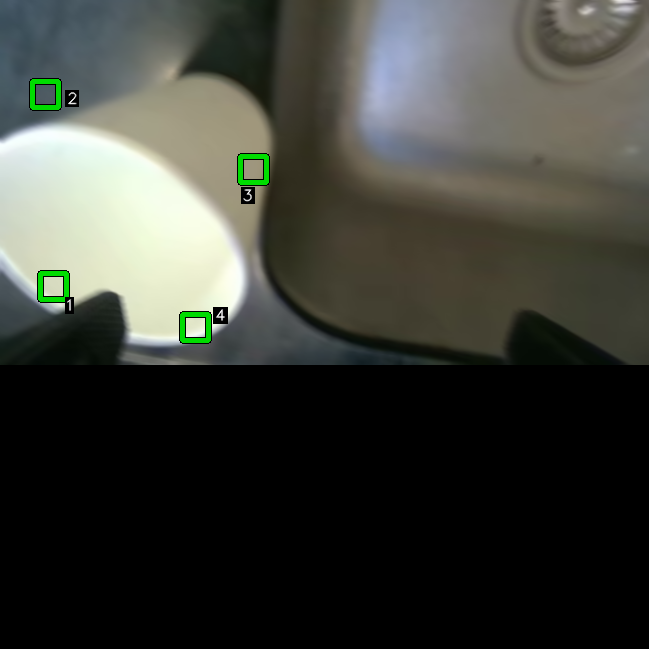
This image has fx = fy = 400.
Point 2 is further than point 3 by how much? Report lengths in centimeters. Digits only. 4.8
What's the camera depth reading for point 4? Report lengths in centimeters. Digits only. 12.2
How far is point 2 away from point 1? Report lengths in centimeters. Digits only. 11.4
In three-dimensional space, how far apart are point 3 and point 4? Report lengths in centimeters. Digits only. 5.4
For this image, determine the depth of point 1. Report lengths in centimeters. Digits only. 11.6
